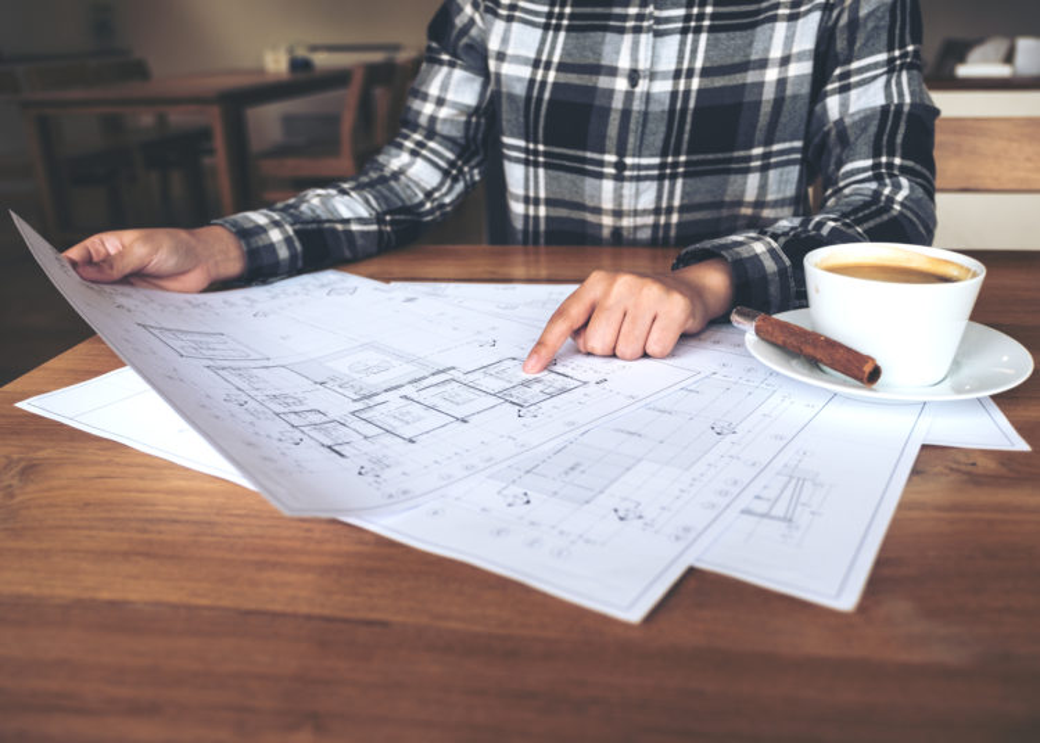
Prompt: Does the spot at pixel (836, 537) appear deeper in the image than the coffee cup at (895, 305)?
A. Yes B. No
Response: B

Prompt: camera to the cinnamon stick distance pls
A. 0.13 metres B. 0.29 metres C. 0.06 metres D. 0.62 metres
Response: D

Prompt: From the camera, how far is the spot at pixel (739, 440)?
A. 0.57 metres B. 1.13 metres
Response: A

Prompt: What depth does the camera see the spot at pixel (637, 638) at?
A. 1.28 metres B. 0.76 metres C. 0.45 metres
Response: C

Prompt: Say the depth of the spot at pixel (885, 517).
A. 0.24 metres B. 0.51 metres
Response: B

